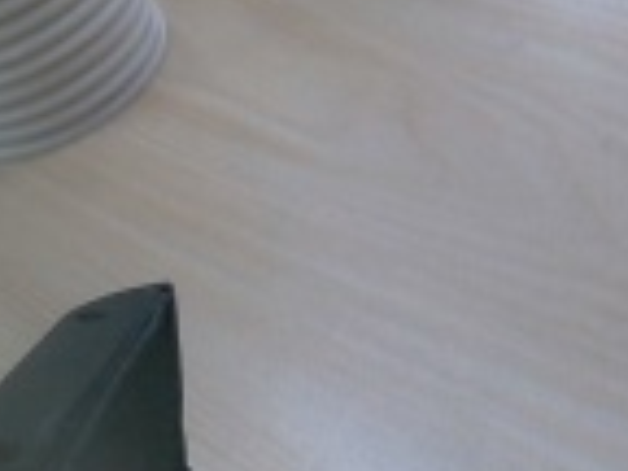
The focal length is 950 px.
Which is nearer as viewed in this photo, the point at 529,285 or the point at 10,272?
the point at 529,285

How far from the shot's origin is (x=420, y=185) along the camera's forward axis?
207mm

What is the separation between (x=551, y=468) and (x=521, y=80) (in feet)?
0.329

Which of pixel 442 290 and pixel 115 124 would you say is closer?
pixel 442 290

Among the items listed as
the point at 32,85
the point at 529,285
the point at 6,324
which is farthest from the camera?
the point at 32,85

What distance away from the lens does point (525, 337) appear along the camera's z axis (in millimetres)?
175

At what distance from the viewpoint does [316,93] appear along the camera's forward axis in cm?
23.7

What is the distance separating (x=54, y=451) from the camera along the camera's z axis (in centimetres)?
7.2

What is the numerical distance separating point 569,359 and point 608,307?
14 mm

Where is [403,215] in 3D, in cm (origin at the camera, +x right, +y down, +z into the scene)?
(2.0, -0.4, 20.3)

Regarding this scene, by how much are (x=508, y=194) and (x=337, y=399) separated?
2.29 inches

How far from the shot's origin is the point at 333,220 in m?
0.207

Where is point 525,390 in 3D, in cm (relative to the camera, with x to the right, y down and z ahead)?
(3.8, 2.8, 16.8)

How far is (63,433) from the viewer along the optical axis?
0.242 feet

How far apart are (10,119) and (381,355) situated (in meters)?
0.117

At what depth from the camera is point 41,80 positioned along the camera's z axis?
9.29 inches

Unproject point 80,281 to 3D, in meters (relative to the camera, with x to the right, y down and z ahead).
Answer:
(-0.051, 0.010, 0.214)

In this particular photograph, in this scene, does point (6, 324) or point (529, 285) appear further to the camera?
point (6, 324)

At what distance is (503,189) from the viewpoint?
0.658 feet

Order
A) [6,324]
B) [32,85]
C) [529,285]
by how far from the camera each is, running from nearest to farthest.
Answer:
[529,285]
[6,324]
[32,85]

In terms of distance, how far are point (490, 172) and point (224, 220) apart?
0.060 meters

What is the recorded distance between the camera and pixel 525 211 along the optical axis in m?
0.195
